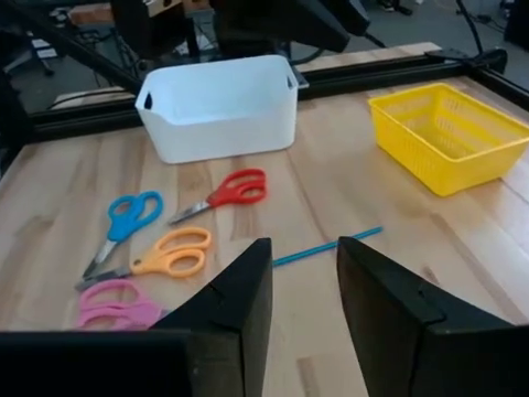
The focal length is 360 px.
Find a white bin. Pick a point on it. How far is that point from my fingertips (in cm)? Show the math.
Where the fingertips would meet: at (312, 256), depth ≈ 10.9 cm
White bin: at (218, 89), depth ≈ 52.9 cm
Forward = object depth − fingertip depth = 52.9 − 10.9 = 42.0 cm
Right of the fingertips ≈ -9.6 cm
Down from the fingertips ≈ -17.4 cm
Distance = √(forward² + right² + down²) = √(42.0² + (-9.6)² + (-17.4)²) = 46.5 cm
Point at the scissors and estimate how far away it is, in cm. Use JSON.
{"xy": [243, 186], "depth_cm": 40.7}
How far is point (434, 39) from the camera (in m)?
3.12
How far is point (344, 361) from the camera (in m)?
0.25
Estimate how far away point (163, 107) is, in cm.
51.4
